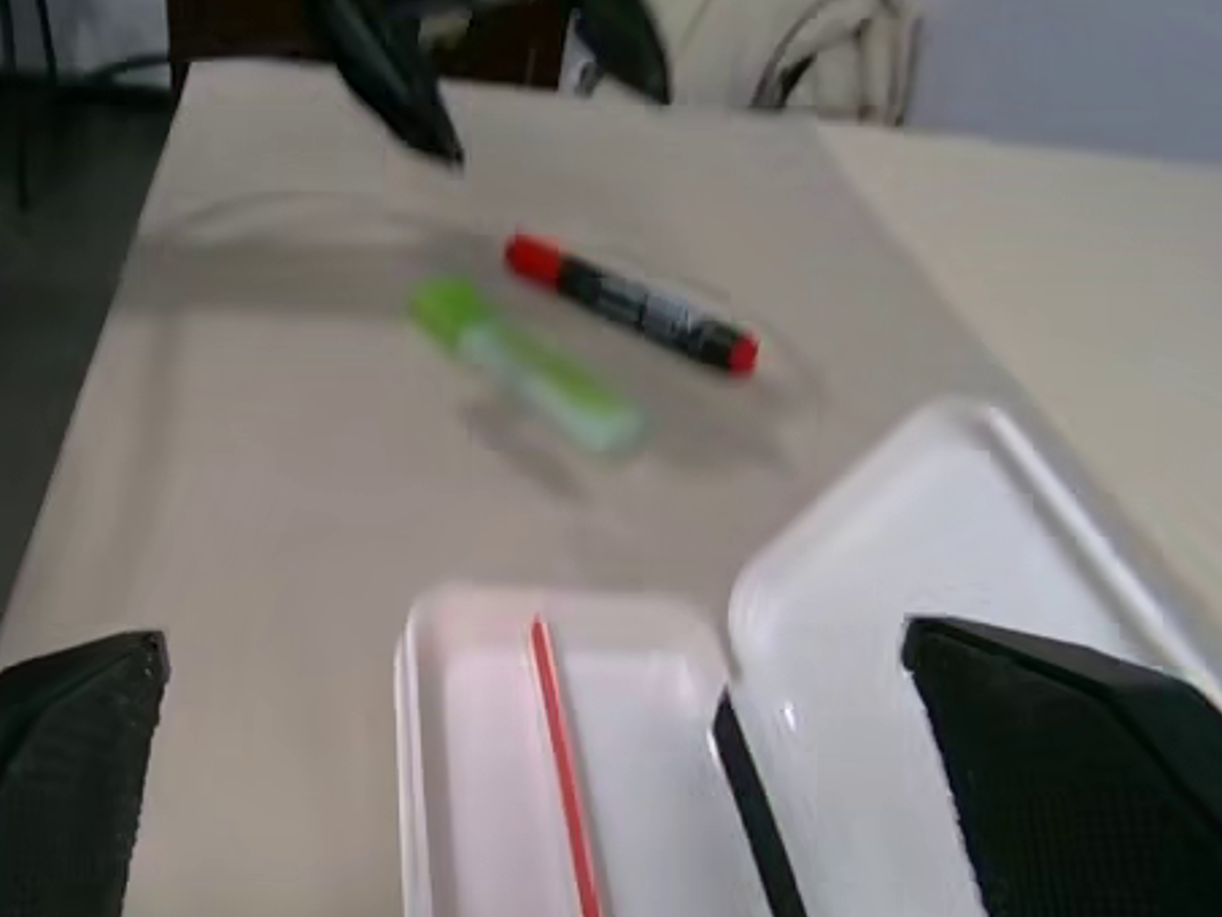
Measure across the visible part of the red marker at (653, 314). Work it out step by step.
True size: about 12.5 cm
Edges: (507, 246), (754, 361)
Apparent size = sqrt((754 - 507)^2 + (361 - 246)^2) = 272 px
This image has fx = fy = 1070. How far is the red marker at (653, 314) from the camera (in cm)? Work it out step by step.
Distance = focal length * true size / apparent size = 1070 * 12.5 / 272 = 49.2 cm
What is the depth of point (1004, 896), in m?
0.09
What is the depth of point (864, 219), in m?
0.62
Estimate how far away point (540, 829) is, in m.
0.27
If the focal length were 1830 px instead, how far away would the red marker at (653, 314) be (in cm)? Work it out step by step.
Distance = focal length * true size / apparent size = 1830 * 12.5 / 272 = 84.1 cm
